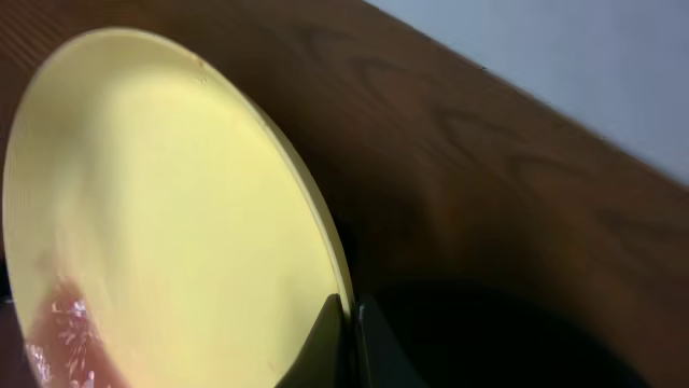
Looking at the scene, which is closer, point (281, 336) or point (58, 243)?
point (281, 336)

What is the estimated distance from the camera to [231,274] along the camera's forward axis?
116 millimetres

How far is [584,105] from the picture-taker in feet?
1.242

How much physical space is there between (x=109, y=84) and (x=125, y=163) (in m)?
0.030

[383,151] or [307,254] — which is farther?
[383,151]

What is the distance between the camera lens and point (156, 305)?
0.138 metres

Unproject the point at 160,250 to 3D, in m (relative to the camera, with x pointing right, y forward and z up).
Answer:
(-0.070, 0.135, -0.022)

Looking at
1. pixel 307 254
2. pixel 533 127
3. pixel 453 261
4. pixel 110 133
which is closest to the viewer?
pixel 307 254

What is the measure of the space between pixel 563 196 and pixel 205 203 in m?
0.362

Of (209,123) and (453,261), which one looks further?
(453,261)

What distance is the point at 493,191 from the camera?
35.1 centimetres

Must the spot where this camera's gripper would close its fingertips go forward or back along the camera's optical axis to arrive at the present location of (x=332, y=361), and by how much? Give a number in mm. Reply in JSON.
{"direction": "back", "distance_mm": 33}

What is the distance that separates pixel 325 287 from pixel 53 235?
0.139m

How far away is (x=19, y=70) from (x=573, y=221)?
597 millimetres

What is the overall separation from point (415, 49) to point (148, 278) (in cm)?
40.4

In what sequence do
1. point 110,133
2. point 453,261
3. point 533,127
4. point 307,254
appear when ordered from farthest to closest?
point 533,127 > point 453,261 > point 110,133 > point 307,254

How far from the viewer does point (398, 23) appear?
1.489 feet

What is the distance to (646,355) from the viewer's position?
28.9 centimetres

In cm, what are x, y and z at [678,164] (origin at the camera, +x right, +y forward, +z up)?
(35.3, 36.3, 3.0)

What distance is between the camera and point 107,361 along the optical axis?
0.490 ft

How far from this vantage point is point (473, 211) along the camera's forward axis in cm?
33.7

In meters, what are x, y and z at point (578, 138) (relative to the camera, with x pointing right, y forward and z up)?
(0.269, 0.392, 0.061)

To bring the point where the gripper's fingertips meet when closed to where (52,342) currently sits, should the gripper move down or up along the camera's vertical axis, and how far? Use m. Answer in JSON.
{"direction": "down", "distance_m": 0.031}

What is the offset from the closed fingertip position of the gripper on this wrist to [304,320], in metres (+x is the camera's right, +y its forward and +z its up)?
(-0.011, 0.009, -0.003)

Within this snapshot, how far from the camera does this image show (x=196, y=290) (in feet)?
0.414

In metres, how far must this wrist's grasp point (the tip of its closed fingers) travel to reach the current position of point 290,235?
0.027

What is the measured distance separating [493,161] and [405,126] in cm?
10.0
